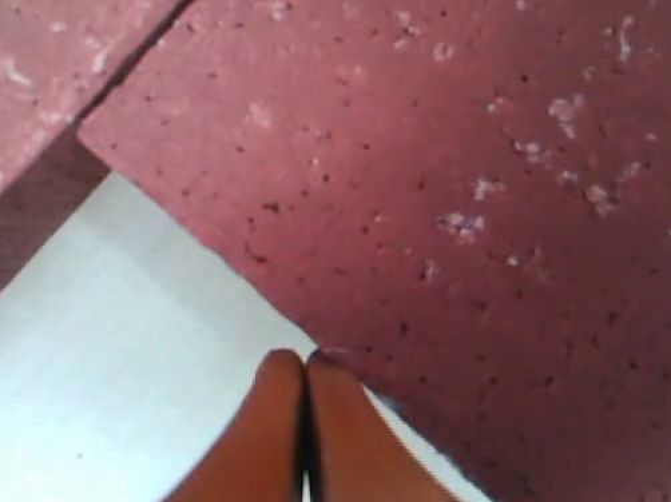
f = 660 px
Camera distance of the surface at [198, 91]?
10.5 centimeters.
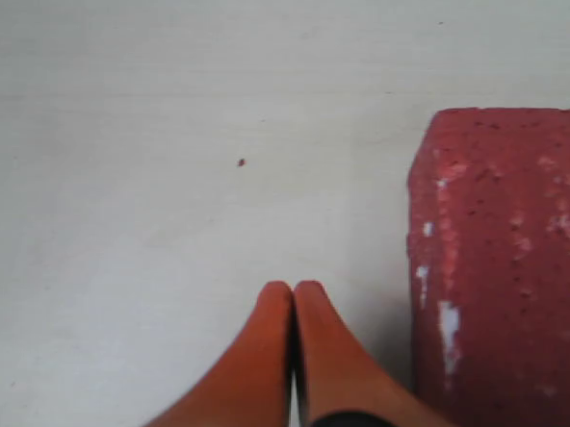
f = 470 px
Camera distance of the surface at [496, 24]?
20.7 centimeters.
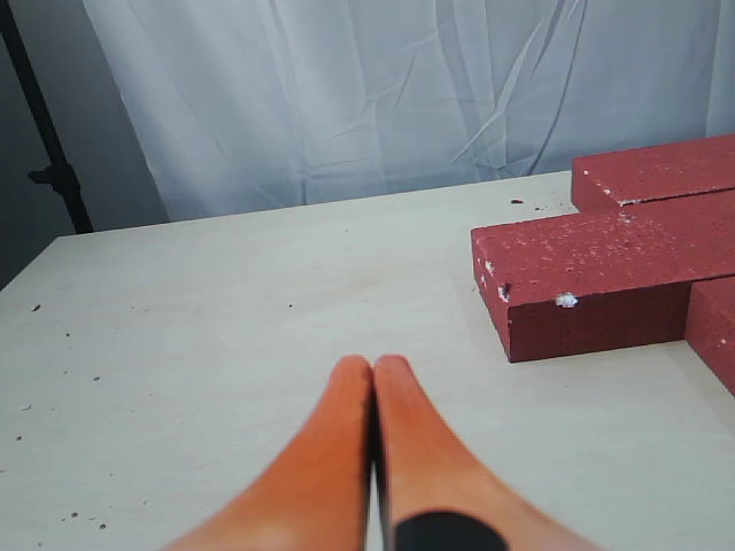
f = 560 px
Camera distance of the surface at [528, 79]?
66.6 centimeters.
